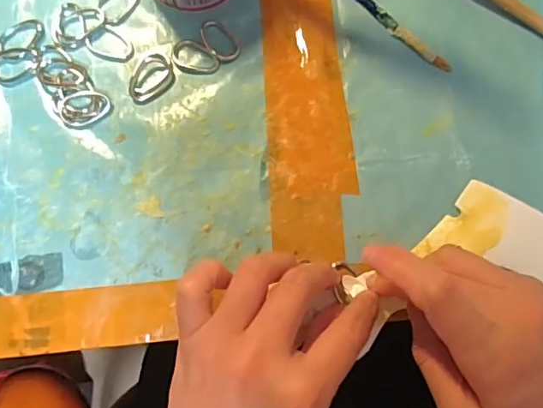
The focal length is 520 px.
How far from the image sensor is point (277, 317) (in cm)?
24.0

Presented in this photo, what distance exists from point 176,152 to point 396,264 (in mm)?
146

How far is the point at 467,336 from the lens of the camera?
8.58 inches

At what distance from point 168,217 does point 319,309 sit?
0.101 metres

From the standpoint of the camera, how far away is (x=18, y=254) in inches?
11.79

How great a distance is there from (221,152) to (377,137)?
3.72 inches

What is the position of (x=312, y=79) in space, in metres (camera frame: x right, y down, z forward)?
(0.025, -0.077, 0.312)

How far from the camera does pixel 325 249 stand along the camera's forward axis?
0.303 m

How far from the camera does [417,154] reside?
0.309 m

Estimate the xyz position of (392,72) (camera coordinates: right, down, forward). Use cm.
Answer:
(7.6, -8.2, 31.5)

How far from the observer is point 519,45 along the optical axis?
31.5 cm

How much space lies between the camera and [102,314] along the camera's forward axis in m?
0.297

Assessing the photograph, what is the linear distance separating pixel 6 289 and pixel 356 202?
0.659ft

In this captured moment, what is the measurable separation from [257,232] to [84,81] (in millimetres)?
136

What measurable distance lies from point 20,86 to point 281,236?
0.578 ft

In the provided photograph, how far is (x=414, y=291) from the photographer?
22.2 cm

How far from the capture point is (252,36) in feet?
1.028

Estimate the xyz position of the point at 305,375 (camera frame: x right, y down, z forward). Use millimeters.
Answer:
(15, 72, 223)
